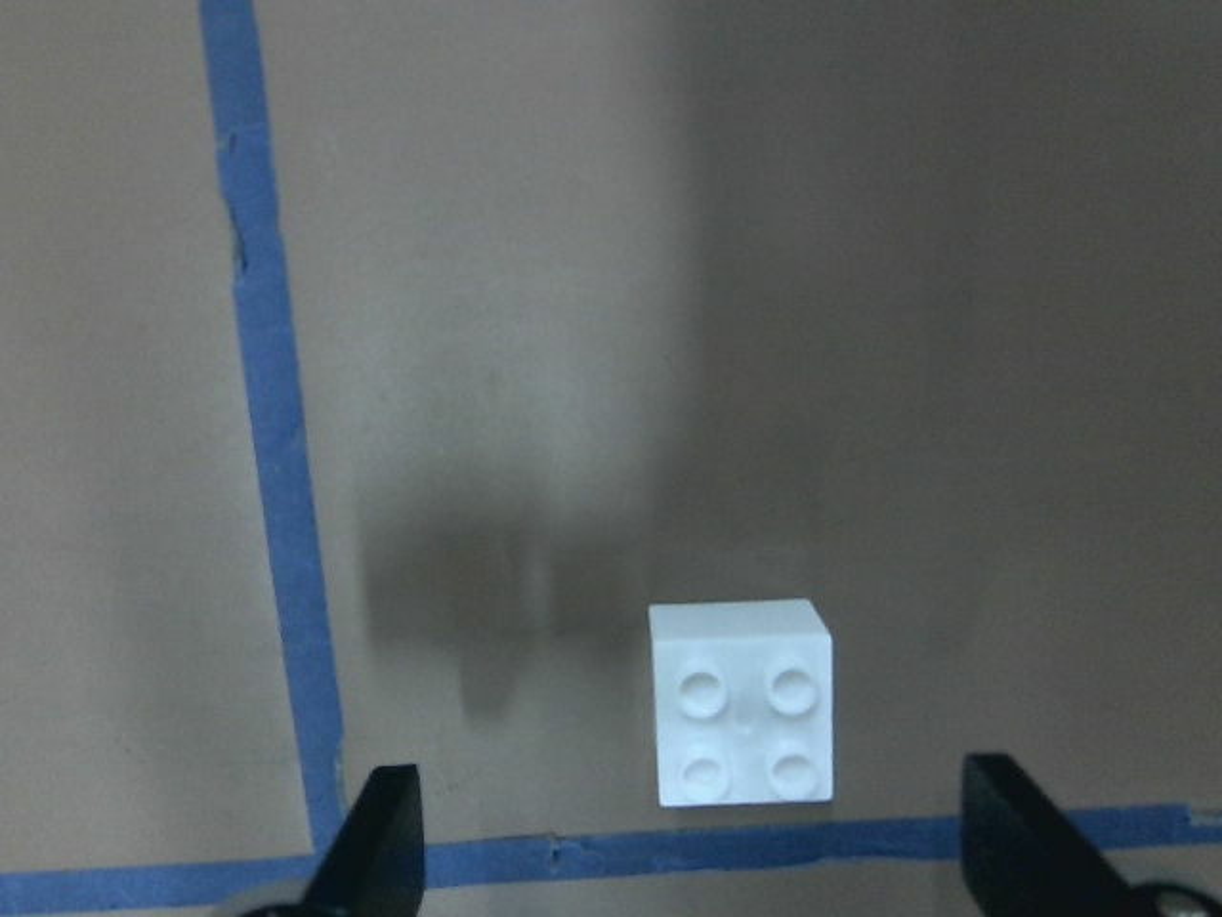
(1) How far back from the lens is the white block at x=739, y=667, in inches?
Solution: about 6.3 inches
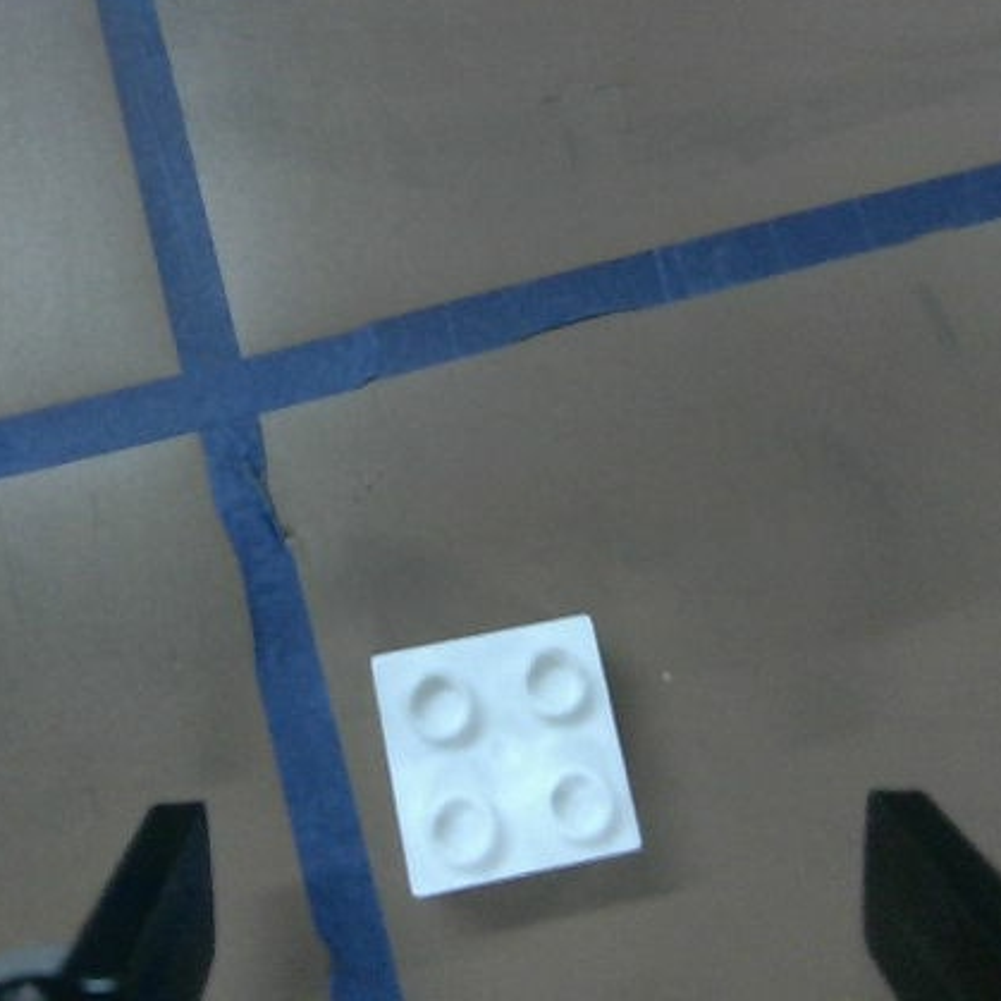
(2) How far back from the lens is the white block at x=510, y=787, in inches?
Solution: about 5.9 inches
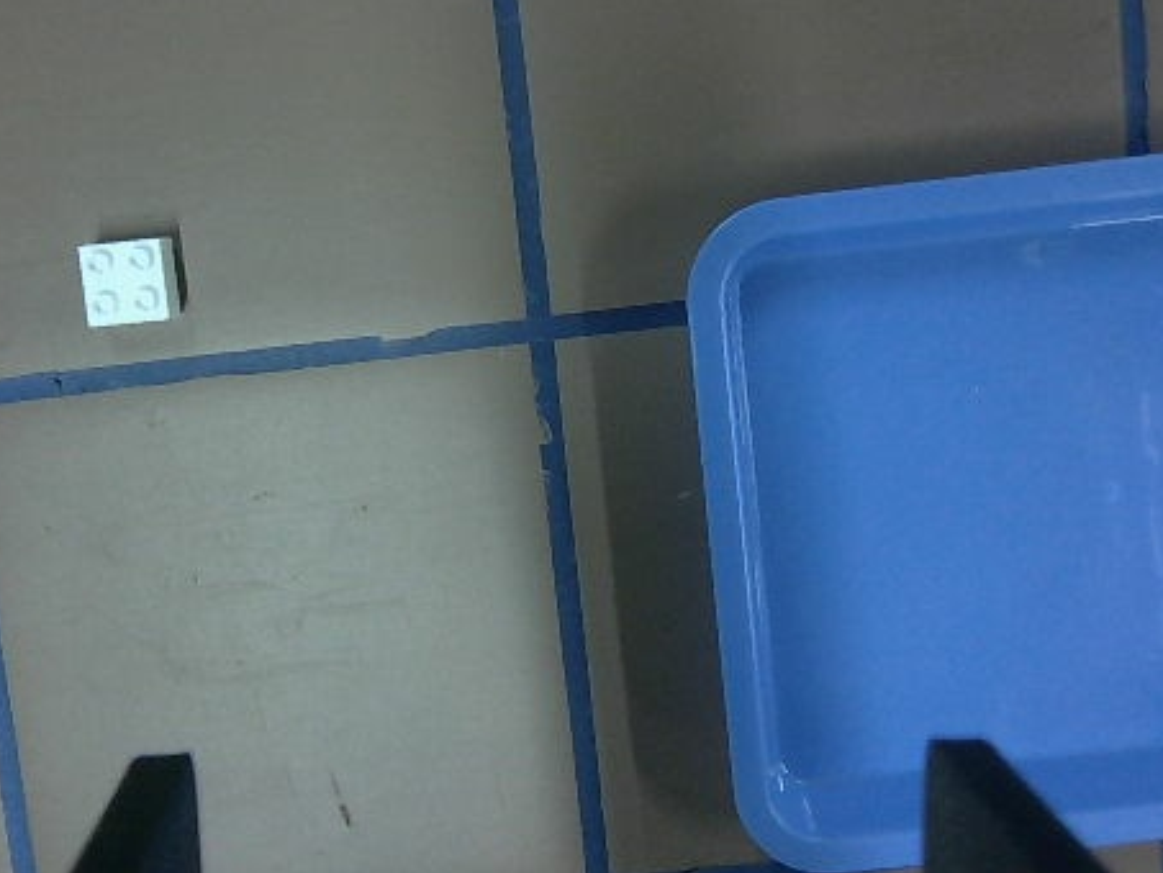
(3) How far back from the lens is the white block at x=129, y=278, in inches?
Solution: about 18.1 inches
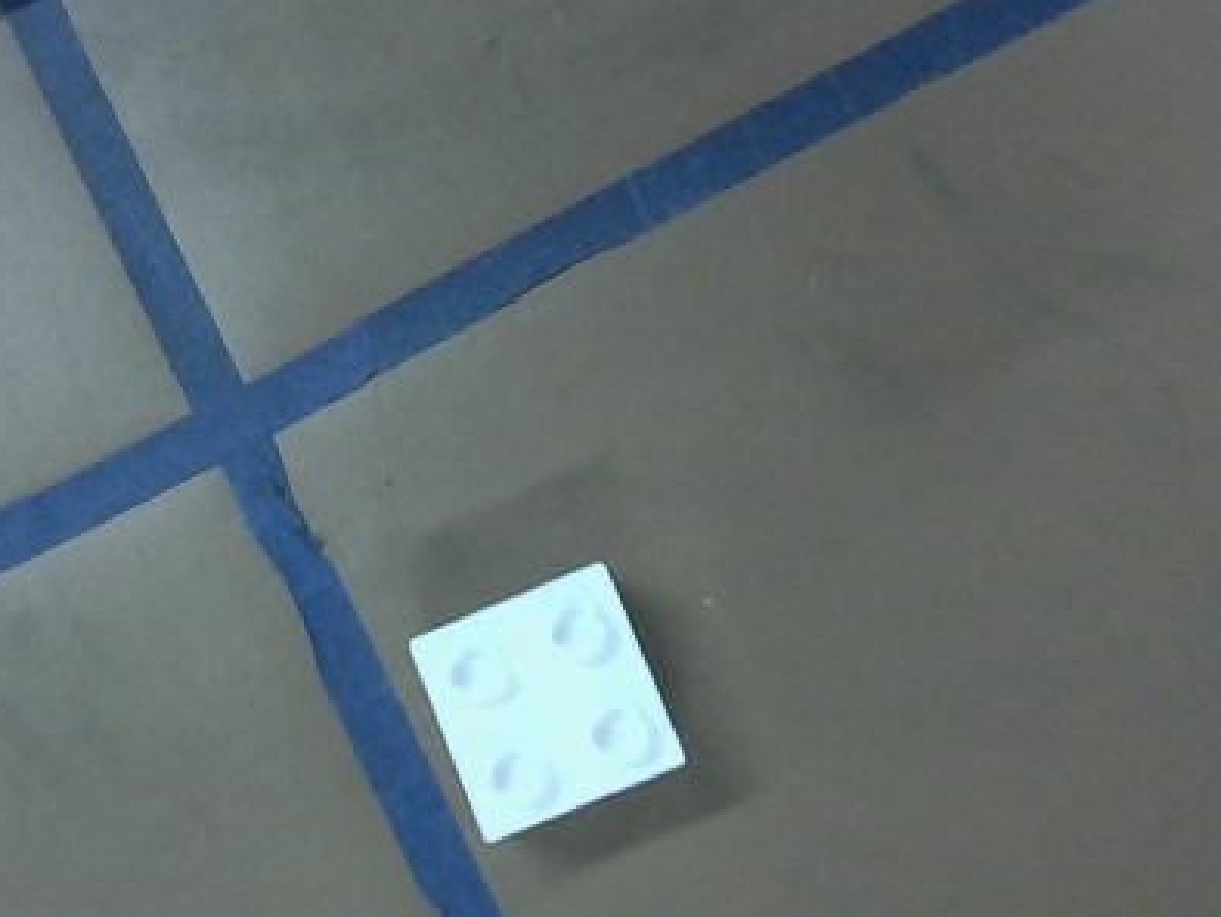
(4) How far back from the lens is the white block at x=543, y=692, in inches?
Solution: about 8.3 inches
